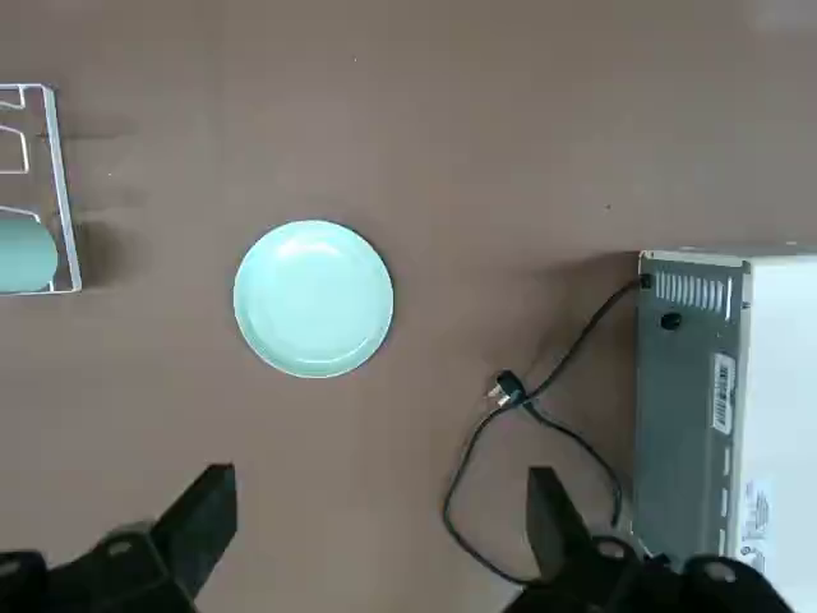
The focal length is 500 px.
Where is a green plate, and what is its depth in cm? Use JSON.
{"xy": [313, 294], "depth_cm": 58.8}
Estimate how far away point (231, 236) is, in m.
0.582
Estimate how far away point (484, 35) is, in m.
0.553
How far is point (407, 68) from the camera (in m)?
0.557
